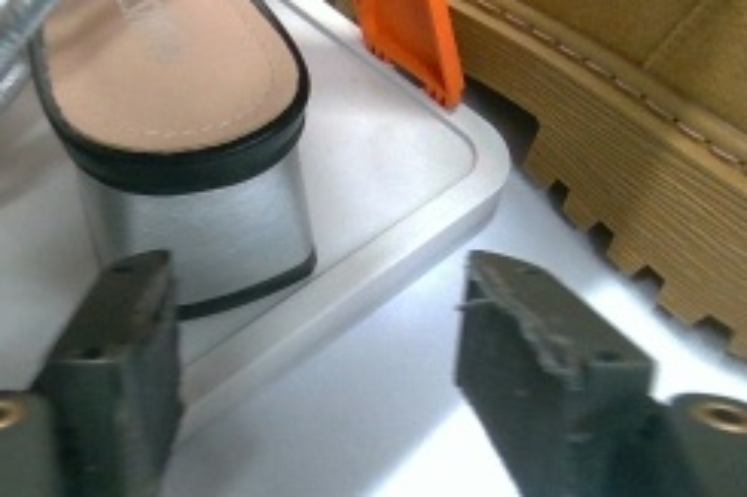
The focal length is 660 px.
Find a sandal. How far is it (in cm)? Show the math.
Pixel: (172, 77)
Opposite edges: (77, 163), (306, 79)
Apparent size = √((306 − 77)² + (163 − 79)²) = 244 px
Physical size ≈ 4.6 cm
Distance = focal length × physical size / apparent size = 660 × 4.6 / 244 = 12.4 cm
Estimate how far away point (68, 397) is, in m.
0.076
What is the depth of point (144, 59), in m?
0.129
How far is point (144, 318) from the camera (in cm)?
8.7
